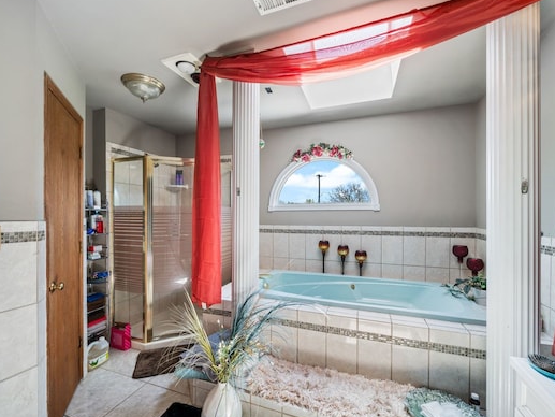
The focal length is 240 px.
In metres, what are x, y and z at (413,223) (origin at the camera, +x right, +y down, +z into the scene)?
(1.49, 0.17, 2.69)

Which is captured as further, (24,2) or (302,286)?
(302,286)

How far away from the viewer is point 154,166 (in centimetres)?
250

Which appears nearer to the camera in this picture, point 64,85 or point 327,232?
point 64,85

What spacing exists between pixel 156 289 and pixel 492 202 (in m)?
2.78

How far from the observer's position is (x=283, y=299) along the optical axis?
184 centimetres

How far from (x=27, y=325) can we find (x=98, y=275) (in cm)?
128

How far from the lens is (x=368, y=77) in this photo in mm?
2227

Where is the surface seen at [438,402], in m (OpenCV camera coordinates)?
(0.83, 1.01, 1.25)

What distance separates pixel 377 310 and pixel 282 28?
194 centimetres

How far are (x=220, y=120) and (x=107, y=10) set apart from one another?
167cm

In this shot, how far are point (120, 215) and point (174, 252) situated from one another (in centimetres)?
69

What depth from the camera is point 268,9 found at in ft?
4.38

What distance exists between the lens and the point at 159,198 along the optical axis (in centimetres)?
251

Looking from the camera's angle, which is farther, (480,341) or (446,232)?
(446,232)

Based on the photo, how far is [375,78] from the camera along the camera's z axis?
2235 millimetres

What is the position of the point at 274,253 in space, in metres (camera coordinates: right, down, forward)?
(-0.05, 0.59, 3.14)

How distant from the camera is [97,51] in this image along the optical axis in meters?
1.63

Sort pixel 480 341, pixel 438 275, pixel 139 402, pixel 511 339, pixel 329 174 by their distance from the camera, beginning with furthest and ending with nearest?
pixel 329 174 > pixel 438 275 > pixel 139 402 > pixel 480 341 > pixel 511 339

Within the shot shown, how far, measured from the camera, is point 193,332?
1.20 meters

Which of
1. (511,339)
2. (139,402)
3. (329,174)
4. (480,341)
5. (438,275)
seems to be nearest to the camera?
(511,339)

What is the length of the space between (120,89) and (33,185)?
1377 mm

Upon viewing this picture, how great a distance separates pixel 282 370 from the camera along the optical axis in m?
1.54
